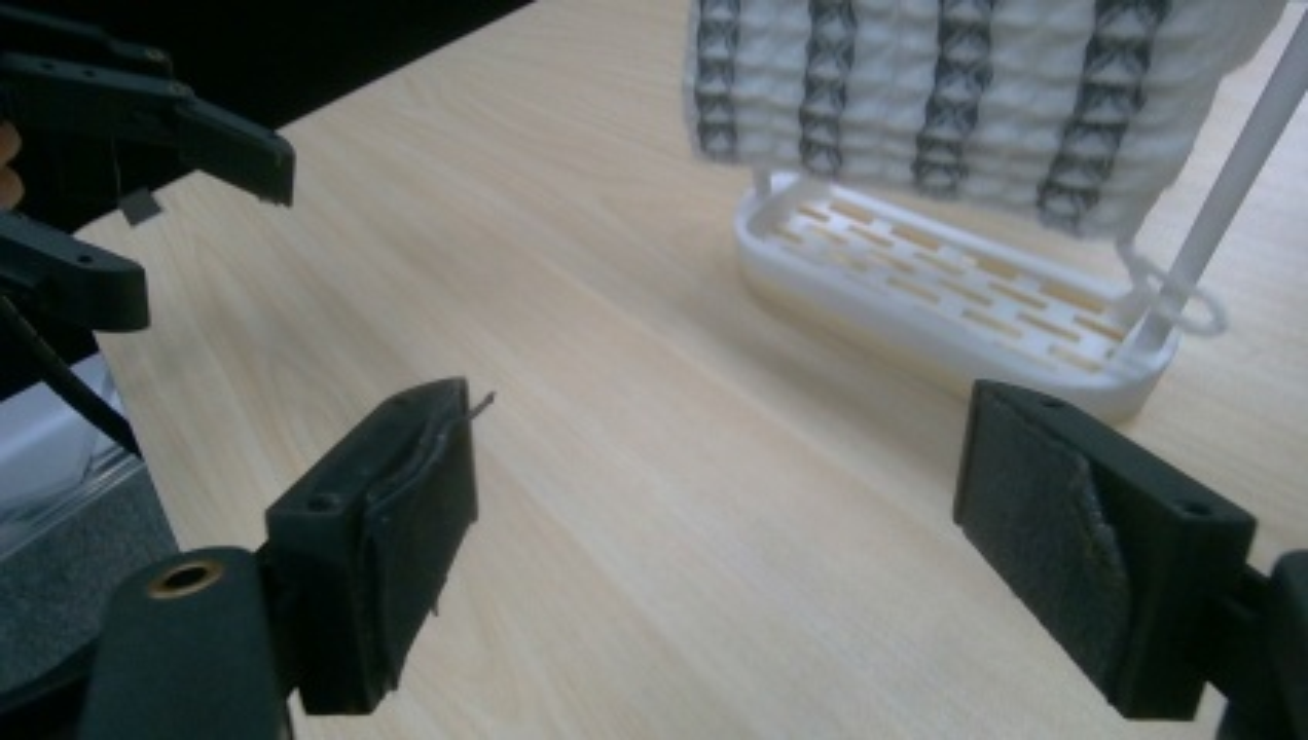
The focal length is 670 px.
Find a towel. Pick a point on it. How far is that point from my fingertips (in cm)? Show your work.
Where the fingertips would meet: at (705, 408), depth ≈ 11.2 cm
Towel: at (1019, 106), depth ≈ 17.2 cm
Ahead = object depth - fingertip depth = 17.2 - 11.2 = 6.0 cm
Right of the fingertips ≈ 8.6 cm
Down from the fingertips ≈ -7.5 cm
Distance = √(ahead² + right² + down²) = √(6.0² + 8.6² + (-7.5)²) = 12.9 cm
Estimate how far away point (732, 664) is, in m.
0.193
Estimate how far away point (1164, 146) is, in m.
0.160
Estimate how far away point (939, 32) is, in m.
0.172
